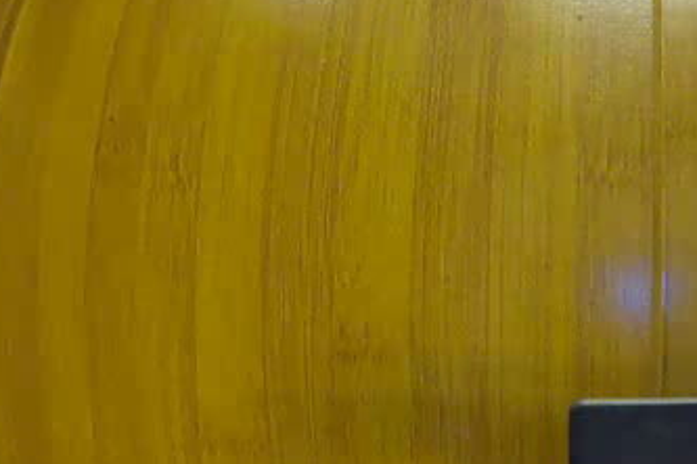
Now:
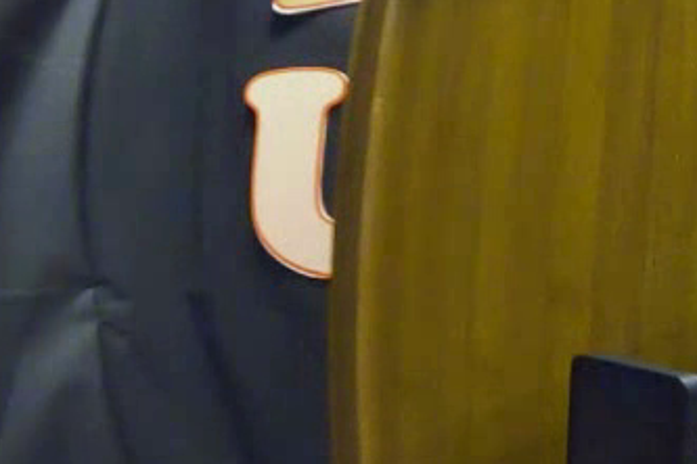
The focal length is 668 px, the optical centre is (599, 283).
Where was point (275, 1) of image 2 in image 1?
hidden
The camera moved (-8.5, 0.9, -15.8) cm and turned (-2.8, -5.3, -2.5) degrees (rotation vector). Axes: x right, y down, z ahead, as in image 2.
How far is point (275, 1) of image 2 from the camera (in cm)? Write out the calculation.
In image 1: hidden, so can't triangulate
Depth by eye: about 78.5 cm
